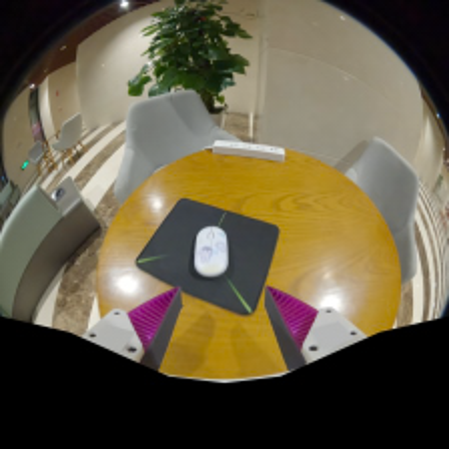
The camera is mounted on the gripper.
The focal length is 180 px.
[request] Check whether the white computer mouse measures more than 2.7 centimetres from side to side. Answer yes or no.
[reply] Yes.
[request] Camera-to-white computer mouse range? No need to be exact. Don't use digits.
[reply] Thirty-two centimetres.
